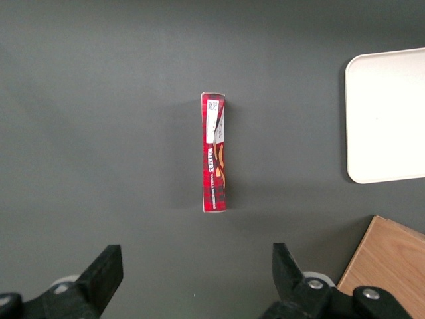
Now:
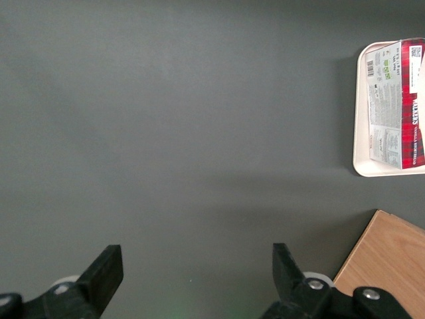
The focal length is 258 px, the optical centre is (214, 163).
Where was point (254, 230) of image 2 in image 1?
[254, 242]
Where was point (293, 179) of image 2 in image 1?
[290, 189]
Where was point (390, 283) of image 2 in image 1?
[391, 289]
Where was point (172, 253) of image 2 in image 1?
[174, 268]
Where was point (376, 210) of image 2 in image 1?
[373, 216]
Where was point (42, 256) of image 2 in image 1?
[46, 277]
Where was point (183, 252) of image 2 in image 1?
[185, 266]
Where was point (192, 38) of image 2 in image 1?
[185, 59]
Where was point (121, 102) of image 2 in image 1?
[118, 122]
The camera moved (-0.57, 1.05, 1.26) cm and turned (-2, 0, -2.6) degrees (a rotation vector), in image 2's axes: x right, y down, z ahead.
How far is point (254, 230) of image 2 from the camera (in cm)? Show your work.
In image 1: (254, 242)
Lens distortion: small
Corrected for the turn = (254, 242) rotated by (2, 0, 2.6) degrees = (250, 234)
Shift in x = 250 − 254 = -4 px, too small to triangulate
Estimated depth ≈ 58.3 cm
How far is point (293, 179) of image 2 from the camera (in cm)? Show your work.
In image 1: (290, 189)
Lens distortion: small
Corrected for the turn = (290, 189) rotated by (2, 0, 2.6) degrees = (289, 183)
Shift in x = 289 − 293 = -4 px, too small to triangulate
Estimated depth ≈ 55.7 cm
